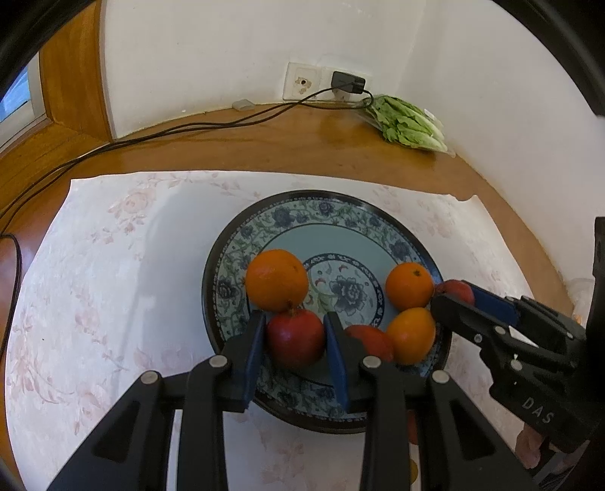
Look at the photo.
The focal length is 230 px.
- To close the gap between the red fruit seen at [295, 338] and the smooth red apple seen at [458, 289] by moving only the smooth red apple, which way should the arm slide it in the image, left or right?
- Left.
- Suppose a light puff of air blows the red fruit seen at [295, 338] slightly toward the camera's right. Do the red fruit seen at [295, 338] and the smooth red apple end up further apart or closer together?
- Closer together.
